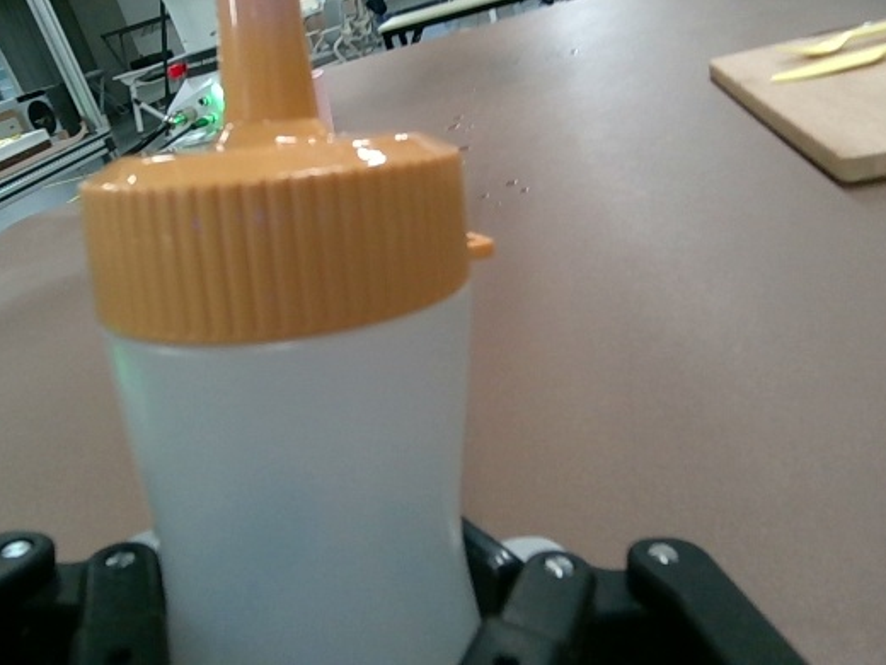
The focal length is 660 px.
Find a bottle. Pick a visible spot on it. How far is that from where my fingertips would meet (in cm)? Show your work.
Where the fingertips would meet: at (354, 498), depth ≈ 16.4 cm
Bottle: at (281, 271), depth ≈ 9.1 cm
Forward = object depth - fingertip depth = 9.1 - 16.4 = -7.3 cm
Right of the fingertips ≈ -0.5 cm
Down from the fingertips ≈ -5.8 cm
Straight-line distance = √(forward² + right² + down²) = √((-7.3)² + (-0.5)² + (-5.8)²) = 9.3 cm
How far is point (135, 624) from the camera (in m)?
0.094
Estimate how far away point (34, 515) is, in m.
0.302
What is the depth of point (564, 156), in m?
0.562
